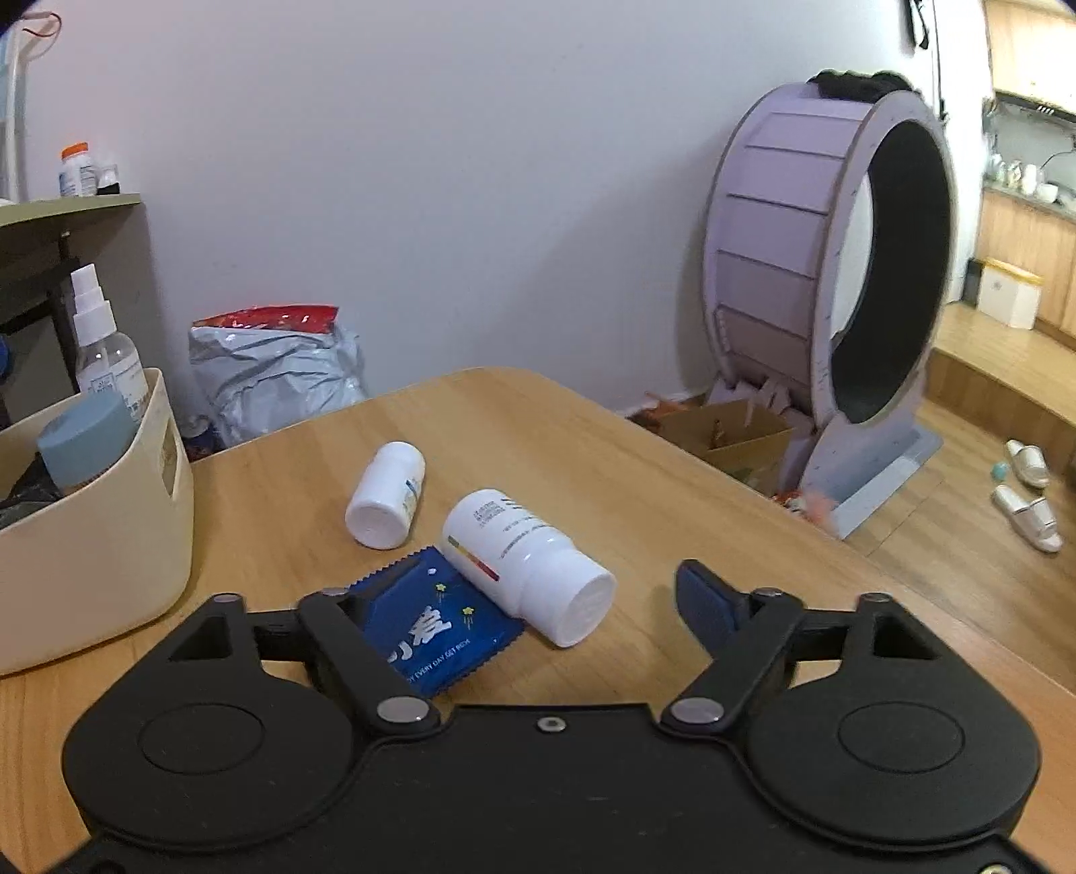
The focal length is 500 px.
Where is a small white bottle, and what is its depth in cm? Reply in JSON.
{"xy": [528, 569], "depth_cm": 15.2}
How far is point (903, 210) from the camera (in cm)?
100.1
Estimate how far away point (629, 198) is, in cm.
89.2
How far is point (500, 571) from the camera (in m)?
0.15
